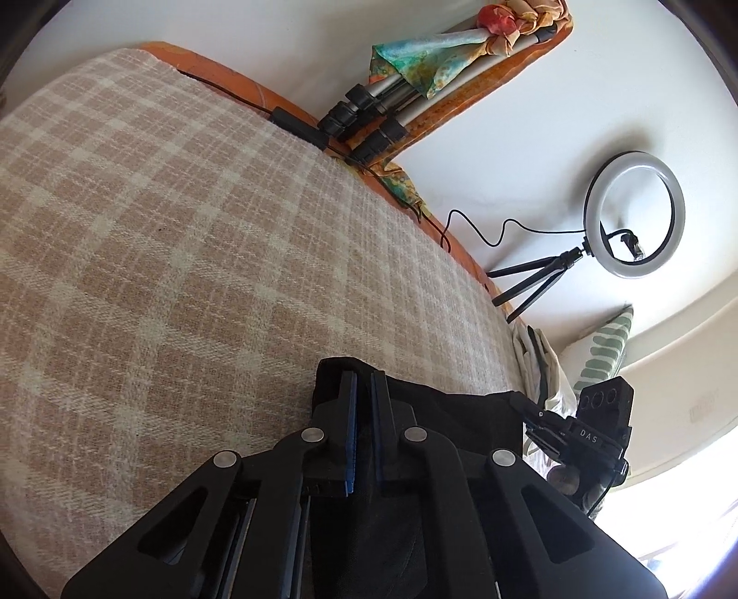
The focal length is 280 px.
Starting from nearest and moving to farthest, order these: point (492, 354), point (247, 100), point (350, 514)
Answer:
point (350, 514) → point (247, 100) → point (492, 354)

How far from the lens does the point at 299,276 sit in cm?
15.3

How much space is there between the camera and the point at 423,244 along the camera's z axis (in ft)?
0.992

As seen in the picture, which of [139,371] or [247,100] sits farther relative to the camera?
[247,100]

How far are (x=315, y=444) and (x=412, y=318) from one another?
0.519 feet

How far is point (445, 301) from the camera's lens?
0.929ft

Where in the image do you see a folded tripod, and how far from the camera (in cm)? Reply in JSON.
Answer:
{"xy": [378, 111], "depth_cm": 22.6}

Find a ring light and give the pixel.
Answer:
[634,214]

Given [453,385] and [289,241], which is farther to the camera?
[453,385]

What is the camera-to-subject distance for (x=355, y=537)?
0.317ft

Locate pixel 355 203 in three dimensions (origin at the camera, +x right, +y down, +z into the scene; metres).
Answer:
(-0.007, -0.088, 0.233)

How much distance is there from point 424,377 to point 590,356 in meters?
0.826

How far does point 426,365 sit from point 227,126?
0.763 feet

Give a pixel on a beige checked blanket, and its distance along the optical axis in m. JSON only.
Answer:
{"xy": [185, 231], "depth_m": 0.110}

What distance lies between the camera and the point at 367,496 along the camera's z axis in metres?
0.108

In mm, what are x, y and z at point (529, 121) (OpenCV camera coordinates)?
(204, -227, 251)

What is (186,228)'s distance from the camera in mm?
111

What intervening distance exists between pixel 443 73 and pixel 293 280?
211mm

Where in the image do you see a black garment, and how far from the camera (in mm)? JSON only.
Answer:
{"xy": [461, 415], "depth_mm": 191}

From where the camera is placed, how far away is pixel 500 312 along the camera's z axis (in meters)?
0.445

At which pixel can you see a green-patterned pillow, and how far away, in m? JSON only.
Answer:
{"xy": [600, 350], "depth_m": 0.654}

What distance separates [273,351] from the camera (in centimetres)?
12.2
